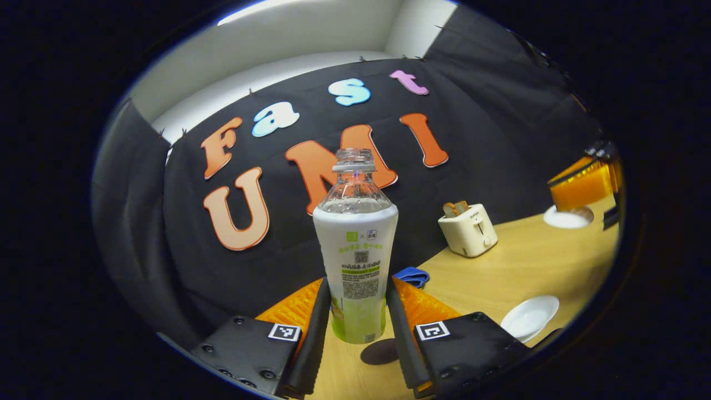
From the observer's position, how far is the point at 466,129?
0.631 m

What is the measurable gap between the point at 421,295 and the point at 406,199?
0.555 m

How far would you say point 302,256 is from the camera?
0.532 m

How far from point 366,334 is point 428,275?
1.359ft

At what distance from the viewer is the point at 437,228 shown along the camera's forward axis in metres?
0.648

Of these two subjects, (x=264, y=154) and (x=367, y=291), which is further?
(x=264, y=154)

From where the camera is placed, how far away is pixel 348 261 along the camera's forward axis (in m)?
0.101

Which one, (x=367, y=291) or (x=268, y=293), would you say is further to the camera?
(x=268, y=293)

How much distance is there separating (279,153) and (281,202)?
0.222m

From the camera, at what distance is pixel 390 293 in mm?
116

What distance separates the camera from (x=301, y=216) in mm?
552

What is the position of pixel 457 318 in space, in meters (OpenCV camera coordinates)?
(0.055, 0.069, 0.063)

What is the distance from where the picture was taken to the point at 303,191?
1.865 feet

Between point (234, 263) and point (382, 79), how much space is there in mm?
1179

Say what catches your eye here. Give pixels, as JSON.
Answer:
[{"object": "uncapped water bottle", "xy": [358, 261]}, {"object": "dark coaster", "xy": [379, 351]}, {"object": "wooden table", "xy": [516, 267]}]

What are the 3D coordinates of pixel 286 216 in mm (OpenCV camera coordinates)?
(-219, 52, 544)

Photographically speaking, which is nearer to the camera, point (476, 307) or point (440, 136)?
point (476, 307)

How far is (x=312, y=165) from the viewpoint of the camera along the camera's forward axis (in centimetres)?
59.0
